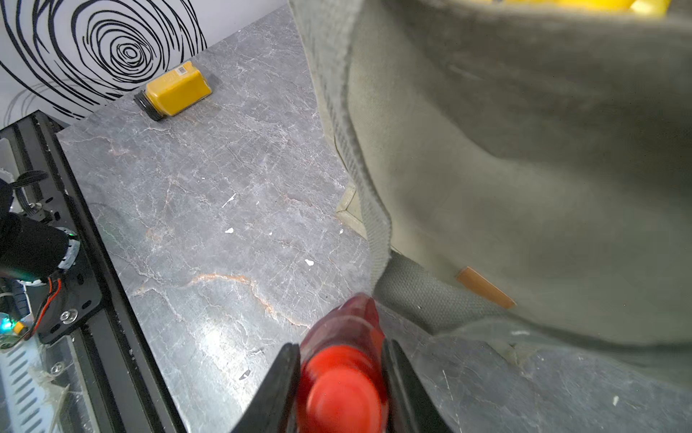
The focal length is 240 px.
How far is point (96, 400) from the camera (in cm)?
24.9
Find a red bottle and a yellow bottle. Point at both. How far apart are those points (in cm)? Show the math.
Red bottle: at (342, 391), depth ~ 6.7 cm
Yellow bottle: at (169, 93), depth ~ 39.3 cm
Offset across the image ~ 35.9 cm
Depth offset = 39.3 - 6.7 = 32.6 cm
Total distance = sqrt(offset across the image**2 + depth offset**2) = sqrt(35.9**2 + 32.6**2) = 48.5 cm
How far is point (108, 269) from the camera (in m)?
0.311
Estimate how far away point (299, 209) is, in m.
0.329
